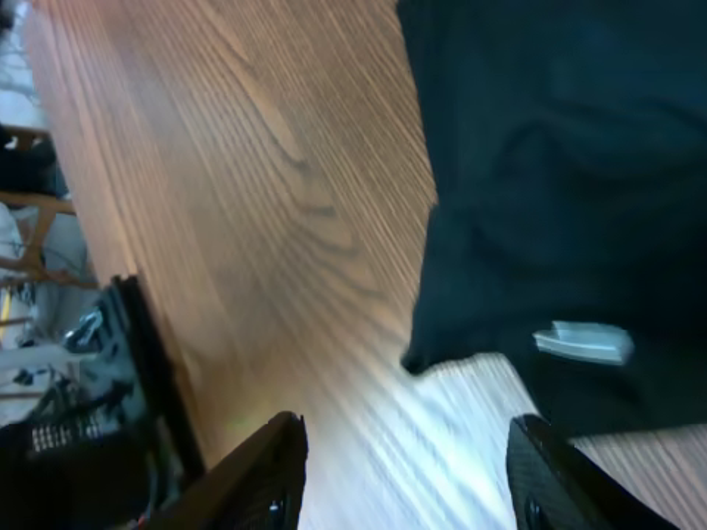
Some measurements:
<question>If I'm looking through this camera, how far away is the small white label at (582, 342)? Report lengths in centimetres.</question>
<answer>20.3 centimetres</answer>
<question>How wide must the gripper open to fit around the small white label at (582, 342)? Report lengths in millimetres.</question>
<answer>16 millimetres</answer>
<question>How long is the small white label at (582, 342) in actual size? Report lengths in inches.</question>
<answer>1.6 inches</answer>
